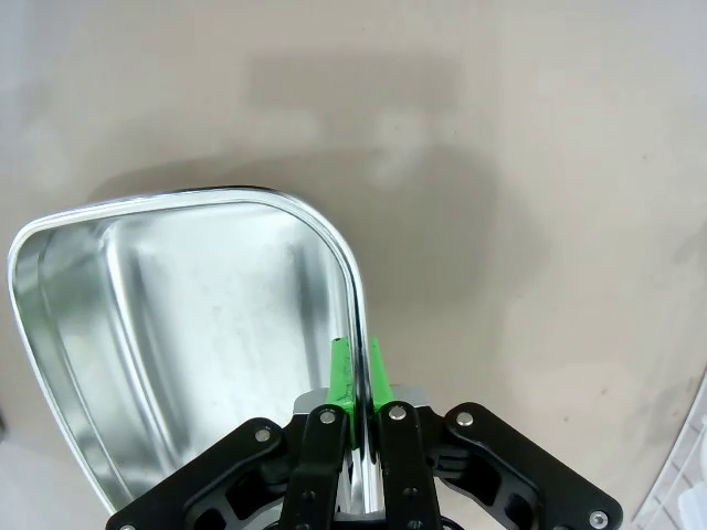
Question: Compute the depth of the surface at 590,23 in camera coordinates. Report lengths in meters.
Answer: 0.126 meters

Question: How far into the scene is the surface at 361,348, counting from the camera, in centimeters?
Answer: 13.0 centimeters

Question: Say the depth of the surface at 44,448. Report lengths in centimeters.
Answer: 20.6 centimeters

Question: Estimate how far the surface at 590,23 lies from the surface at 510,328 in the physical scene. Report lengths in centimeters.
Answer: 14.3 centimeters

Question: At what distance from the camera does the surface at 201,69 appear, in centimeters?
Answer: 13.5 centimeters

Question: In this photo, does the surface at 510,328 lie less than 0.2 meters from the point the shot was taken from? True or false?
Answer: true

